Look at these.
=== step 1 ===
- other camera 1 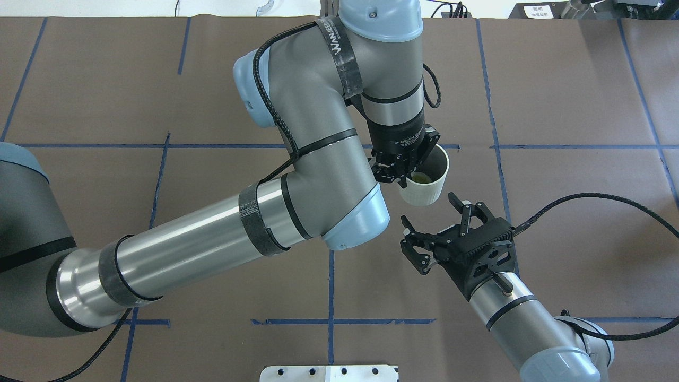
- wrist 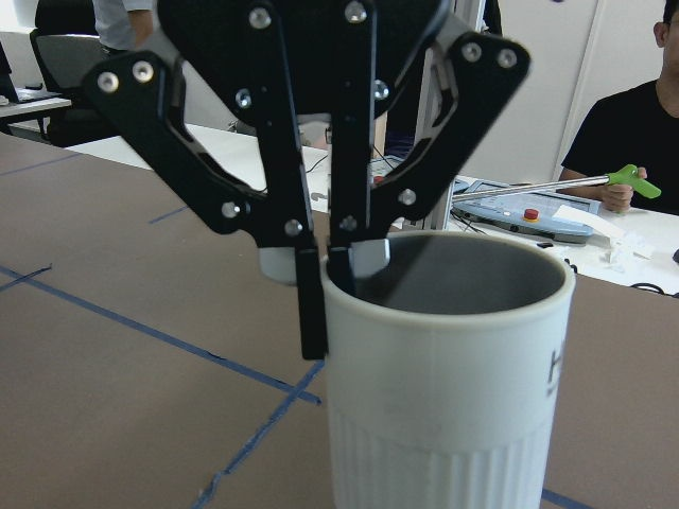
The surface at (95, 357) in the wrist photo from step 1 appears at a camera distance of 0.487 metres.
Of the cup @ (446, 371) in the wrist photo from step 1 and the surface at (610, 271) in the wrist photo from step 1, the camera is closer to the cup @ (446, 371) in the wrist photo from step 1.
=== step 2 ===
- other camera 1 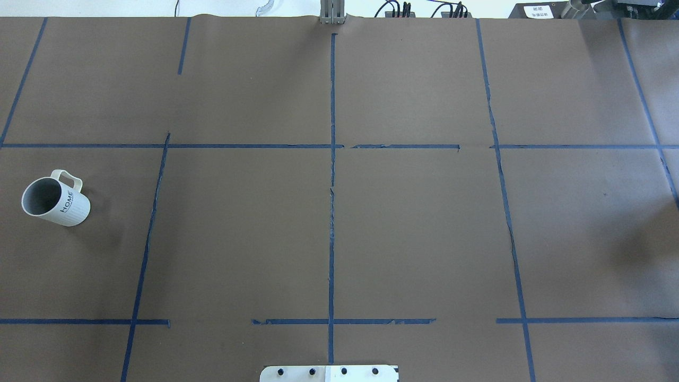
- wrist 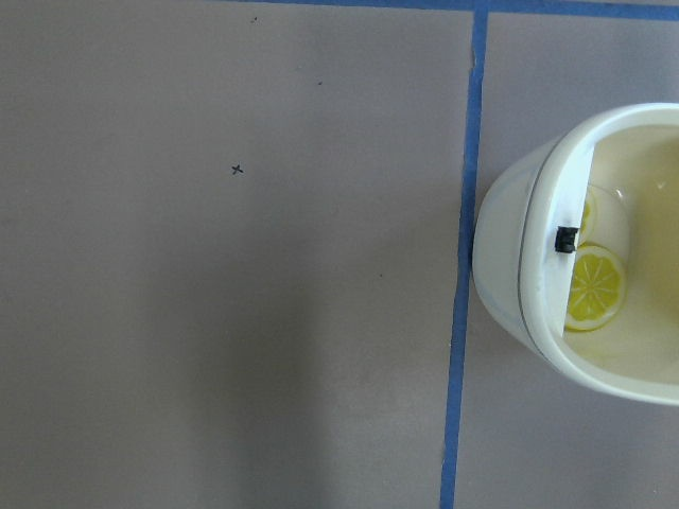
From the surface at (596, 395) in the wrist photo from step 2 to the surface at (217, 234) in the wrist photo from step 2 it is 0.299 metres.
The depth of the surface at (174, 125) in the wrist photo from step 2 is 0.353 metres.
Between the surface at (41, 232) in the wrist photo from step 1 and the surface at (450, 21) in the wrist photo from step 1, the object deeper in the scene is the surface at (41, 232) in the wrist photo from step 1.
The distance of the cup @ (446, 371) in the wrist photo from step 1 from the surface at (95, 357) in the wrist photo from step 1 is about 0.454 metres.
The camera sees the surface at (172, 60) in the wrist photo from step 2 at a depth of 0.351 metres.
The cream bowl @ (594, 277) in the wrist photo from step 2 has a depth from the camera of 0.346 metres.
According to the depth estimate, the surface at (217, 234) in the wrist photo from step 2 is 0.357 metres from the camera.
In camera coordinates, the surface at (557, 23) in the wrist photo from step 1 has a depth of 2.139 metres.
